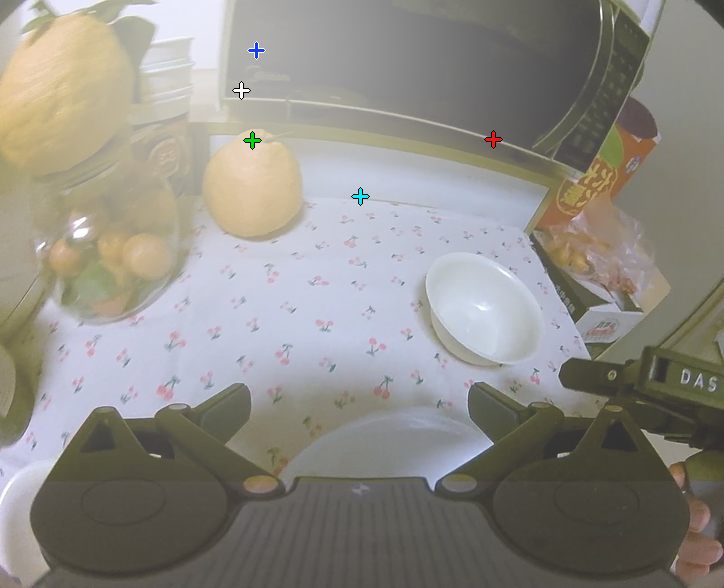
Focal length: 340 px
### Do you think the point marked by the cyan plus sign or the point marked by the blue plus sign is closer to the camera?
The point marked by the blue plus sign

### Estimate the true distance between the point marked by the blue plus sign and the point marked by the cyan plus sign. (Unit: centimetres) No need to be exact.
22 cm

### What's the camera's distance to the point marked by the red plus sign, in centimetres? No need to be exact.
31 cm

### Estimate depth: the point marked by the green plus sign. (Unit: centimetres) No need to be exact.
25 cm

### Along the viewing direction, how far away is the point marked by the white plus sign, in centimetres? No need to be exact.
24 cm

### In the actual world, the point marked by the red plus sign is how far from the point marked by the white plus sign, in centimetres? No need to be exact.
26 cm

